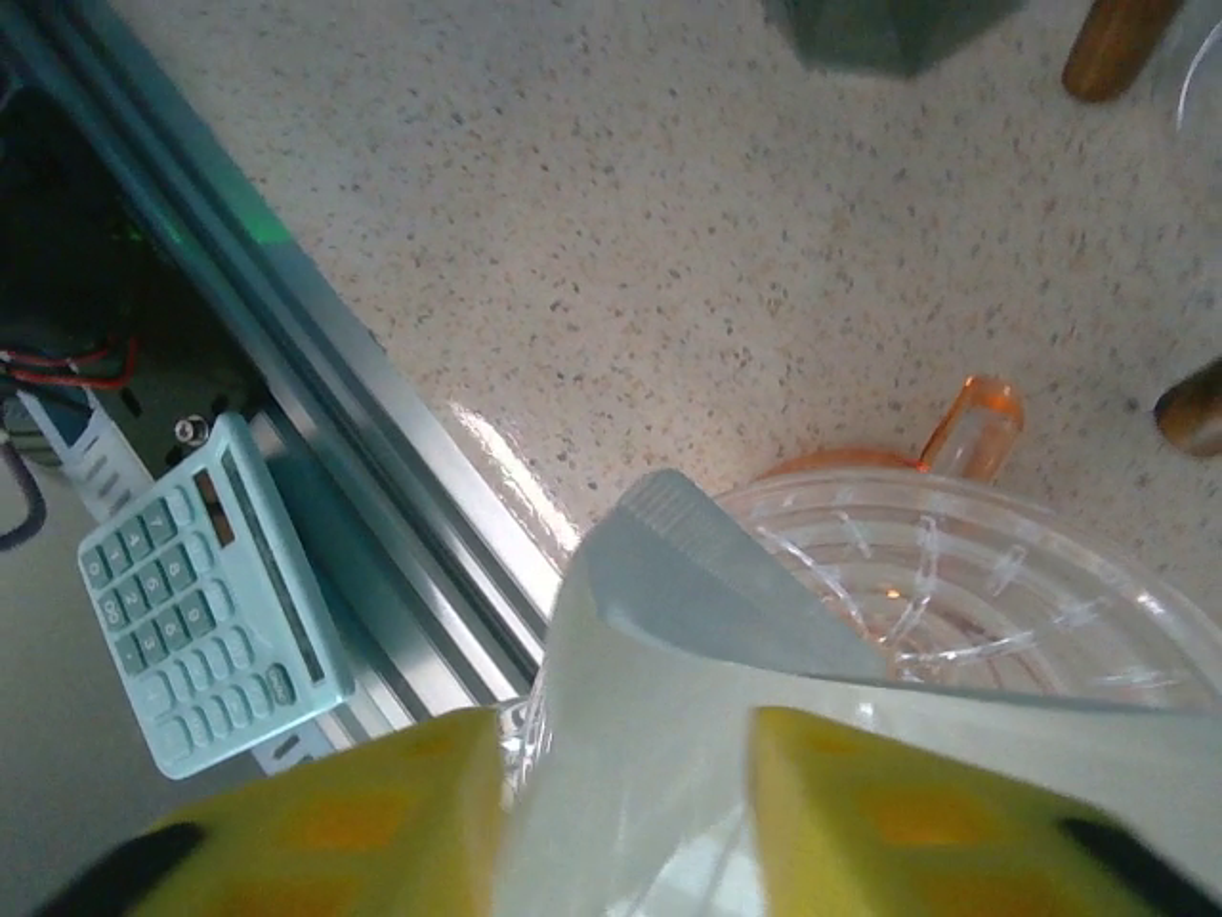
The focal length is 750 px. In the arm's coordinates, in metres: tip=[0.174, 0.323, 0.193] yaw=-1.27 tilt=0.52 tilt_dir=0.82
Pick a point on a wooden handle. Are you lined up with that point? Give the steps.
Wooden handle: pixel (1100, 58)
Spot straight below the gripper: (764, 555)
Error right in the picture ≈ 0.095 m
Error up in the picture ≈ 0.141 m
Picture right, in the arm's axes = (cos(yaw), sin(yaw)) = (cos(-1.27), sin(-1.27)) = (0.296, -0.955)
Picture up, in the arm's axes = (-sin(yaw), cos(yaw)) = (0.955, 0.296)
Move = error right × picture right + error up × picture up = 0.095 × (0.296, -0.955) + 0.141 × (0.955, 0.296) = (0.163, -0.049) m
Goal = tip + move = (0.174, 0.323) + (0.163, -0.049) = (0.337, 0.274) m
Distance to move = √(0.163² + (-0.049)²) = 0.170 m
Lined up (within 0.02 m)? 0.170 ≥ 0.02, so no
